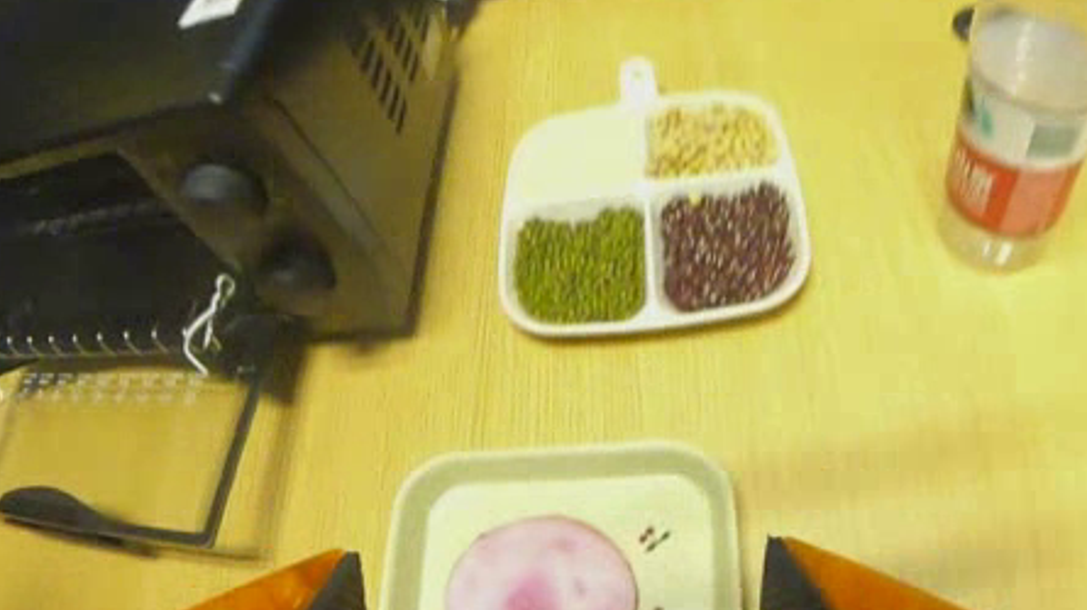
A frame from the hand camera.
[request] narrower than 80 mm, the white plate at (575, 176)? (yes/no)
[reply] no
[request] I want to know how far the bottle at (1051, 18) is from the white plate at (575, 176). Answer in millimetres. Roughly is fine.
[reply] 265 mm
[request] please estimate depth for the white plate at (575, 176)
Answer in millimetres. Roughly is fine.
[reply] 426 mm
